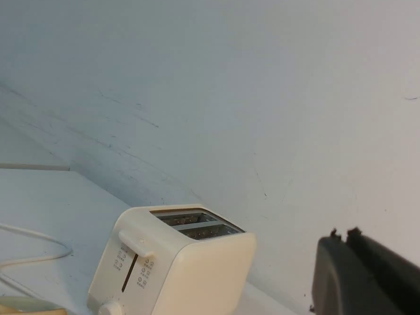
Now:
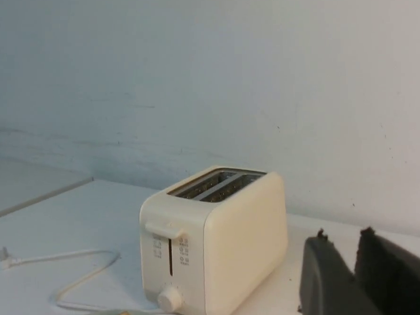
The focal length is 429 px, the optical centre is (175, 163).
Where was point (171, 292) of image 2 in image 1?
[114, 308]
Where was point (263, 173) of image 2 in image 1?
[242, 231]
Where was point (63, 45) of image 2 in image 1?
[98, 35]
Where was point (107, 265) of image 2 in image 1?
[57, 257]
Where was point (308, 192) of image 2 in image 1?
[268, 264]
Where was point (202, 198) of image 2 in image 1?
[180, 229]
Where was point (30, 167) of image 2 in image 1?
[13, 132]
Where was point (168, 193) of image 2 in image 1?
[150, 211]
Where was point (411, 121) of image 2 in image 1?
[387, 239]
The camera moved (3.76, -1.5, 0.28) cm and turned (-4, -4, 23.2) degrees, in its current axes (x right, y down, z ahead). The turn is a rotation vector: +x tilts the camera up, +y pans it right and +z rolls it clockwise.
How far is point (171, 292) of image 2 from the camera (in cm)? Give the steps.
In image 1: (114, 308)
Lens distortion: small
Without the rotation = (114, 308) rotated by (4, 4, -23.2) degrees = (199, 282)
Parallax in x = 199 − 171 = 28 px
Pixels from centre = 199 − 175 = 24 px
Depth = (focal length × move right − pixels from centre × move ahead) ÷ parallax = (429 × 3.76 − 24 × 0.28) ÷ 28 = (1613.04 − 6.72) ÷ 28 = 1606.32 ÷ 28 = 57.4 cm
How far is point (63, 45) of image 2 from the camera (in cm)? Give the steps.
In image 1: (98, 35)
Lens distortion: small
Without the rotation = (98, 35) rotated by (4, 4, -23.2) degrees = (76, 40)
Parallax in x = 76 − 63 = 13 px
Pixels from centre = 76 − 175 = -99 px
Depth = (focal length × move right − pixels from centre × move ahead) ÷ parallax = (429 × 3.76 − (-99) × 0.28) ÷ 13 = (1613.04 − (-27.72)) ÷ 13 = 1640.76 ÷ 13 = 126.2 cm
